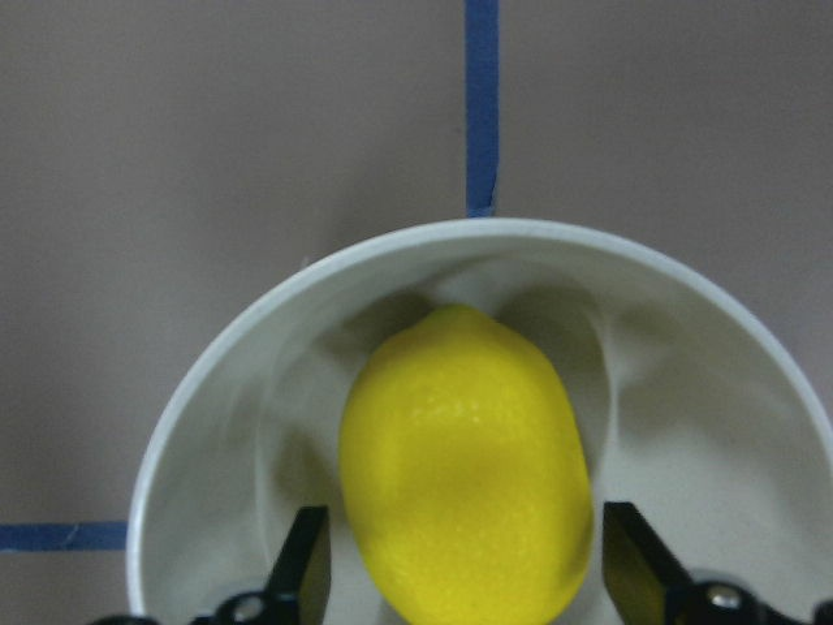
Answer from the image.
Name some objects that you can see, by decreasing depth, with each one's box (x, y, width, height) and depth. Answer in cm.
1. white bowl: [126, 219, 707, 406], 18.8 cm
2. yellow lemon: [340, 305, 252, 320], 13.7 cm

